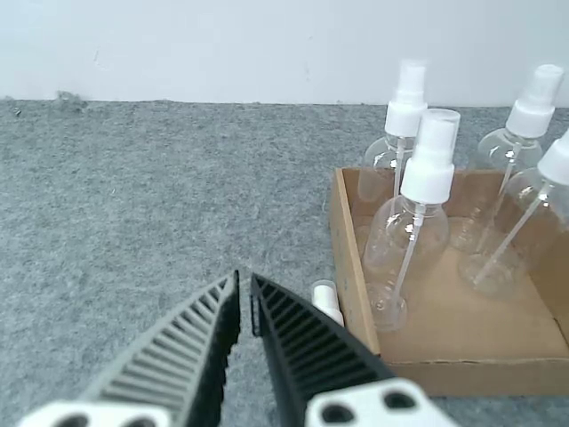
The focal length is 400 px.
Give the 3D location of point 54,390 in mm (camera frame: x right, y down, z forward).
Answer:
(-142, 108, 248)

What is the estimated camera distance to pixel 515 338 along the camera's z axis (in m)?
0.297

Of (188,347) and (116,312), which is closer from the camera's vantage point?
(188,347)

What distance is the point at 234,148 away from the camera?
1.465ft

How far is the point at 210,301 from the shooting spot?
4.49 inches

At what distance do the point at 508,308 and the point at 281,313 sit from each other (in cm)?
27.5

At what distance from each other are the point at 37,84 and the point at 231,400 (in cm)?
45.6

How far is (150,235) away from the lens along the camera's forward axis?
1.132 ft

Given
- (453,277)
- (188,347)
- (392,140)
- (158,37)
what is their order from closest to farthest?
1. (188,347)
2. (392,140)
3. (453,277)
4. (158,37)

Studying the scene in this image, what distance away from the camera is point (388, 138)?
0.883 feet

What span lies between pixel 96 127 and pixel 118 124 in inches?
0.95

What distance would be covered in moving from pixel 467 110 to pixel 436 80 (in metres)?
0.061

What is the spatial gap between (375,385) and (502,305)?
0.287 m

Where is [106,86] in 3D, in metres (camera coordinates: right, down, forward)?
(-0.221, -0.162, 0.500)

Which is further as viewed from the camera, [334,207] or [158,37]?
[158,37]

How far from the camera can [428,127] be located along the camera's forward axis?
198mm

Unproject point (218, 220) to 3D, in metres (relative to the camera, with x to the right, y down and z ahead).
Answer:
(-0.060, 0.003, 0.364)

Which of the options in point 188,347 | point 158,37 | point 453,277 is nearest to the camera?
point 188,347

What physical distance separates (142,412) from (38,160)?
16.60 inches

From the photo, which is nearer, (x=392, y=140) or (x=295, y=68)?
(x=392, y=140)

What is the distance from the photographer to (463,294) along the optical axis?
0.323m

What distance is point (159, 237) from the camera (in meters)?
0.344

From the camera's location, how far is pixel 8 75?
18.96 inches
